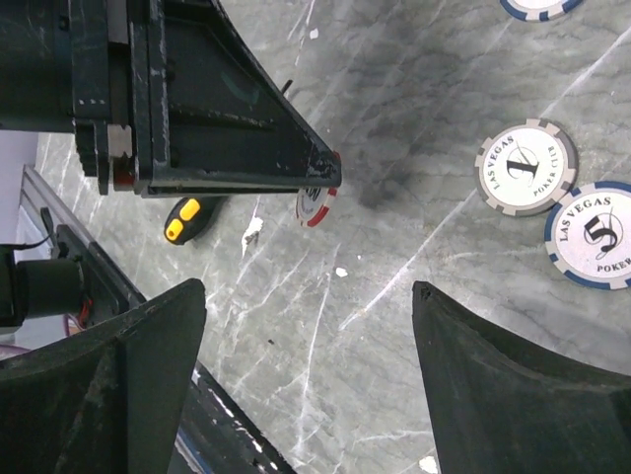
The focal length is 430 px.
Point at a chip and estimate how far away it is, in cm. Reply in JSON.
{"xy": [606, 226], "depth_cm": 15.6}
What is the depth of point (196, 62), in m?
0.155
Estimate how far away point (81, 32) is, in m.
0.129
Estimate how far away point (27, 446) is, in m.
0.061
